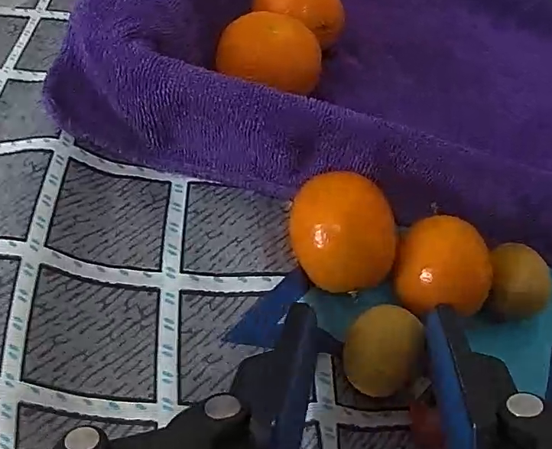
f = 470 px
So how far away from us is the surface at 416,399 in this picture? Answer in a sentence.
=> From the lens, the surface at 416,399 is about 12.2 centimeters away.
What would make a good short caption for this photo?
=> A gripper reaching for fruit beside a purple towel.
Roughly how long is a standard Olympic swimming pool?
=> 50 metres
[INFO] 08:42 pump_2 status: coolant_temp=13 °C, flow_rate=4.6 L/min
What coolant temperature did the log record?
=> 13 °C
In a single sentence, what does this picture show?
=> A gripper reaches around a brownish-green fruit, with orange fruits and a purple towel nearby on a checked cloth.
How far does the greenish-yellow fruit located at 383,352 lie from the point of view of this shot? Answer in a sentence.
=> The distance between the camera and the greenish-yellow fruit located at 383,352 comes out to 11.6 centimeters.
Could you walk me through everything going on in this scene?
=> Several shiny orange fruits and a couple of brownish-green ones sit on and around a purple towel, over a grey cloth with a white grid pattern. Some of the fruit rests by something flat and blue. At the bottom, the two dark fingers of a gripper are on either side of one of the brownish-green fruits.
